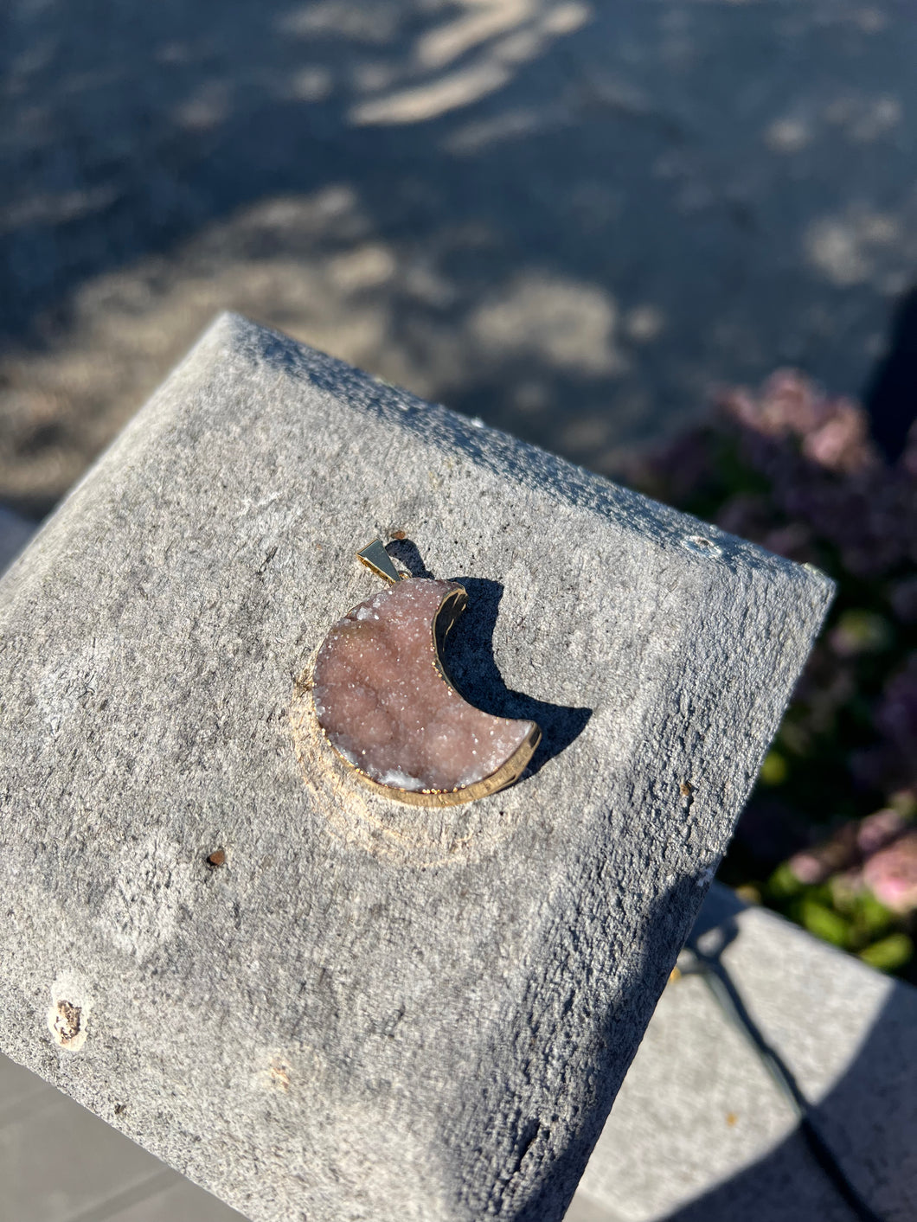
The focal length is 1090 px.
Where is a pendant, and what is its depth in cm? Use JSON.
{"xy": [410, 698], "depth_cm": 17.1}
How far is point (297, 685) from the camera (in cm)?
18.5
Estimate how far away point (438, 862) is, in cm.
17.7
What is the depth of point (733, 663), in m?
0.19
